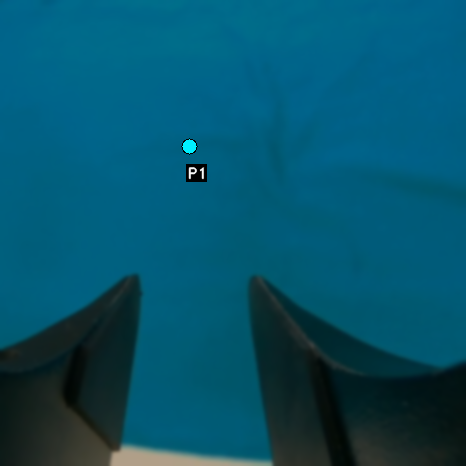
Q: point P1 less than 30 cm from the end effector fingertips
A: yes
